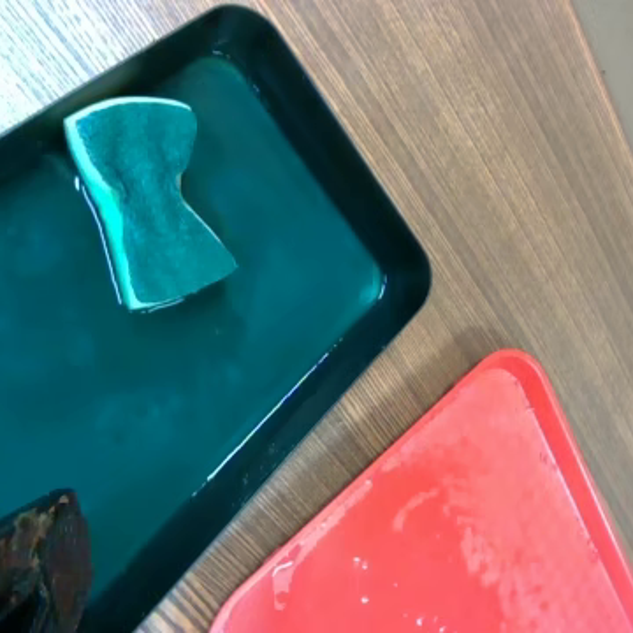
Q1. Move the jaws to point at the green sponge @ [132, 132]: how far each way? Use inches. Positive means right and down.
A1. -4.1, -1.4

Q2. If I wanted my jaws lined up with the glossy black tray @ [4, 392], how far would I slide sideways? Use inches. Use signs: + is right.
A2. -6.4

